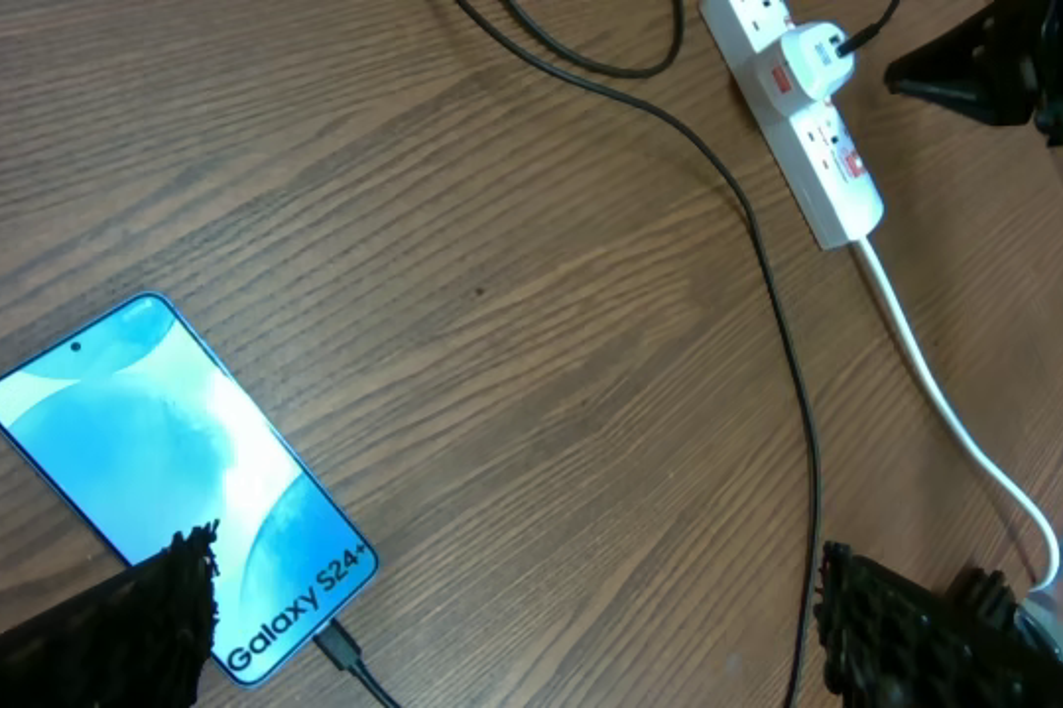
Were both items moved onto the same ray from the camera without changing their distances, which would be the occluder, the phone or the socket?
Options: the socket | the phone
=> the phone
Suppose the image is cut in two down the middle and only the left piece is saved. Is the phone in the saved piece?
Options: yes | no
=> yes
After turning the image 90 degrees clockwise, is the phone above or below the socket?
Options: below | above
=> above
